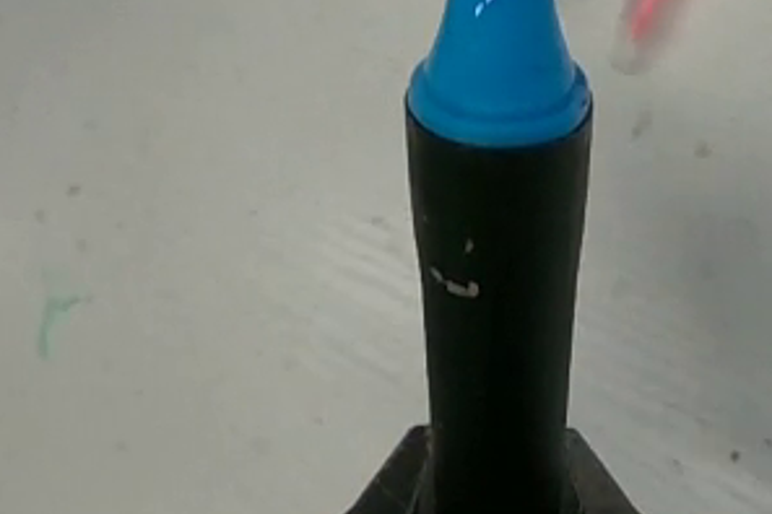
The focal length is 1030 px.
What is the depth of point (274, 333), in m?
0.273
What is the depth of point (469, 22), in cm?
8.3
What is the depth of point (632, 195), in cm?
23.3
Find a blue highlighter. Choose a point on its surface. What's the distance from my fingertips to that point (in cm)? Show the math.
Where the fingertips would meet: at (497, 401), depth ~ 14.9 cm
Blue highlighter: at (500, 94), depth ~ 8.2 cm
Forward = object depth - fingertip depth = 8.2 - 14.9 = -6.7 cm
Right of the fingertips ~ 0.1 cm
Down from the fingertips ~ -3.3 cm
Straight-line distance = sqrt(forward**2 + right**2 + down**2) = sqrt((-6.7)**2 + 0.1**2 + (-3.3)**2) = 7.5 cm
